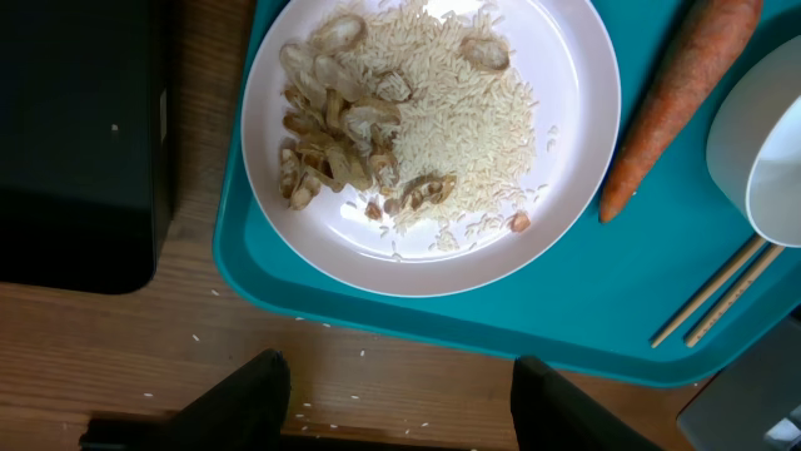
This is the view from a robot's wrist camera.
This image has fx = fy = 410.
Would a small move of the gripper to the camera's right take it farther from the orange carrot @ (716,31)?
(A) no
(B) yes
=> (A)
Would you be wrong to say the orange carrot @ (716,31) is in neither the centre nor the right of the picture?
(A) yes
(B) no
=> (A)
